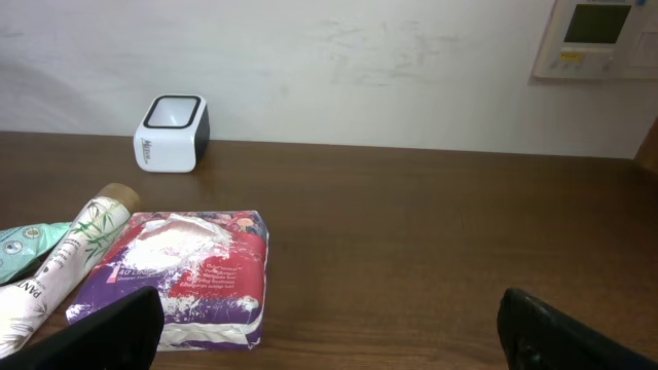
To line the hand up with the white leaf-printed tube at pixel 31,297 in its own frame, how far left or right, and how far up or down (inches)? left 9.1 / down 4.6
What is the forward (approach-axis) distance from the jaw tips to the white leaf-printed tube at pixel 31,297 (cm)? 12.4
